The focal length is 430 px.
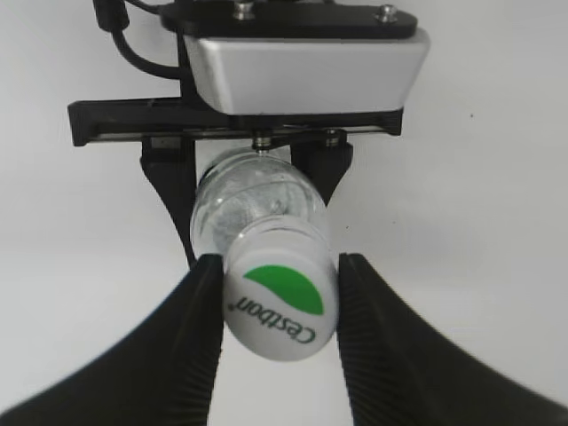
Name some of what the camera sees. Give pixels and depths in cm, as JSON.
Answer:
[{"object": "cap", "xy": [281, 303], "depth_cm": 10.5}]

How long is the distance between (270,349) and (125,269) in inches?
7.42

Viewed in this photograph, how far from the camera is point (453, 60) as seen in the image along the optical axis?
28.5cm

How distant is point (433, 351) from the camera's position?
74 millimetres

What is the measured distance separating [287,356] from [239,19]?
0.09 meters

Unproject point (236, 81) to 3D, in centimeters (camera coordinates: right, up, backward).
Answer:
(-1.4, 3.2, -12.3)

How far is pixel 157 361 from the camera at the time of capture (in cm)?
7.2

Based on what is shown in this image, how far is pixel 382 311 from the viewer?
8.7 cm

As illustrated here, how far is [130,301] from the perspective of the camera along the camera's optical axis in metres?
0.27

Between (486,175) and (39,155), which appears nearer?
(39,155)

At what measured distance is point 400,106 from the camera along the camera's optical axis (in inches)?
5.54

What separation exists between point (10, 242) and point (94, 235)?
48 millimetres

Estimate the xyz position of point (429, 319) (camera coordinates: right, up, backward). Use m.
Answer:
(0.100, -0.085, -0.305)

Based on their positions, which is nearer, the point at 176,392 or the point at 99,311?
the point at 176,392

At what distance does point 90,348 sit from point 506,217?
287 mm

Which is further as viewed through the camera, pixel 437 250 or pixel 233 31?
pixel 437 250

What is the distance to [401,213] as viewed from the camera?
11.52 inches

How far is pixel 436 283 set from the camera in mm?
302
